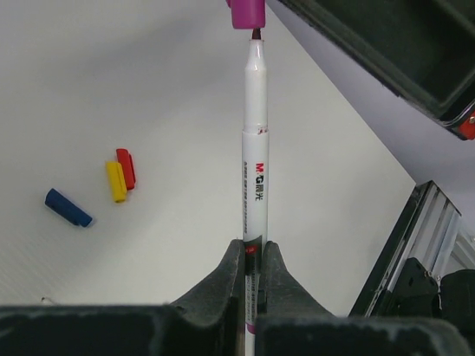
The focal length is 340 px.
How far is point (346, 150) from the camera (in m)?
0.540
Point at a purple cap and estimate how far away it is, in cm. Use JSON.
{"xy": [247, 12], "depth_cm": 10.5}
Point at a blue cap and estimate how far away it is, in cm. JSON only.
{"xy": [67, 208], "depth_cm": 29.4}
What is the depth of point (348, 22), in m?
0.101
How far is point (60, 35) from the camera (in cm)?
35.2
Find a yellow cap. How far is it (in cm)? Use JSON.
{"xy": [115, 182], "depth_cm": 32.3}
